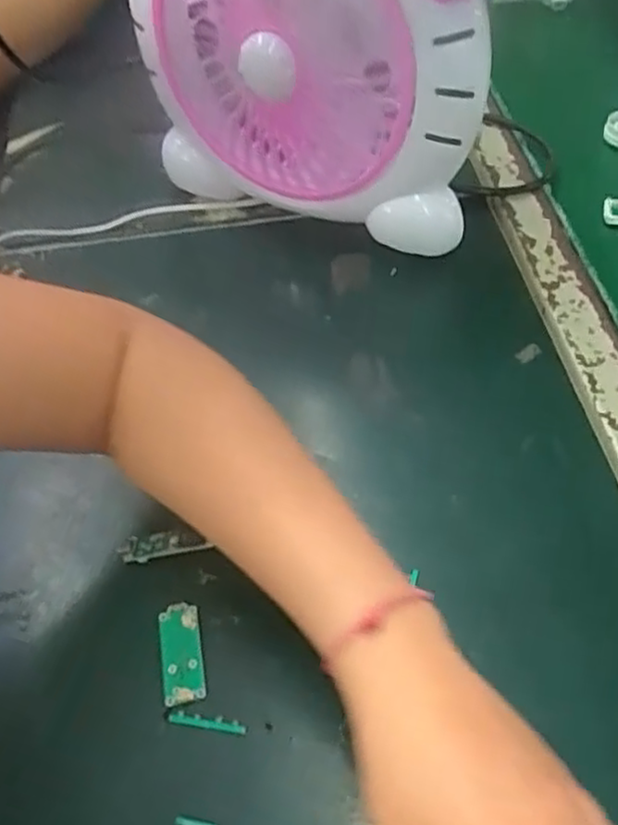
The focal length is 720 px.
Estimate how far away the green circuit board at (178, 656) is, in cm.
36.2
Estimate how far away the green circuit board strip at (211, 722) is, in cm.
34.3
